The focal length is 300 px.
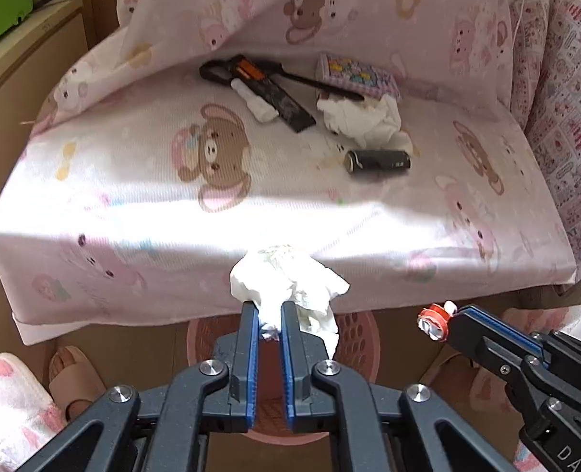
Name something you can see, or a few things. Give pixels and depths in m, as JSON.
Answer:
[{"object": "crumpled white tissue", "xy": [286, 277], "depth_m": 0.130}, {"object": "pink basket", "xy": [358, 340], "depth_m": 0.392}, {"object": "patterned pouch", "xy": [358, 74], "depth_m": 0.223}, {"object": "pink-covered seat", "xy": [123, 182], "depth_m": 0.156}, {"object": "wrapper", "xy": [433, 325], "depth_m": 0.132}, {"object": "black cylinder", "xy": [377, 162], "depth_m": 0.194}]

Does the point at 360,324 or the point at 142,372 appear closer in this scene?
the point at 360,324

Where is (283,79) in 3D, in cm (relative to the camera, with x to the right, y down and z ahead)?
(-0.4, -14.0, 23.8)

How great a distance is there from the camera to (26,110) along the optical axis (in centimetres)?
27.0

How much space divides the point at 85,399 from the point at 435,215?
53.1 centimetres

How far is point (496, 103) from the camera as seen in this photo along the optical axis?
302mm

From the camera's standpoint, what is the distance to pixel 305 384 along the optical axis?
7.5 centimetres

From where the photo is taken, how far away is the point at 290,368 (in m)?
0.081

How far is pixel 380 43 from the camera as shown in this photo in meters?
0.233

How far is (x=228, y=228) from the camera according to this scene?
0.516ft

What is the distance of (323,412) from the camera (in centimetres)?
6.7

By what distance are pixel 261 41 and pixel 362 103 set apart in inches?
4.43

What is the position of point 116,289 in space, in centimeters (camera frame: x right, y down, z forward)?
(-10.9, 3.5, 16.0)

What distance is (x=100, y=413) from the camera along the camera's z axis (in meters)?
0.052

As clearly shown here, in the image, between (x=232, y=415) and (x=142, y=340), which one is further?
(x=142, y=340)

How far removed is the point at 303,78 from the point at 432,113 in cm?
15.7

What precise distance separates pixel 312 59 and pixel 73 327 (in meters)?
0.320

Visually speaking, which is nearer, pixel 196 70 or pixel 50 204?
pixel 50 204
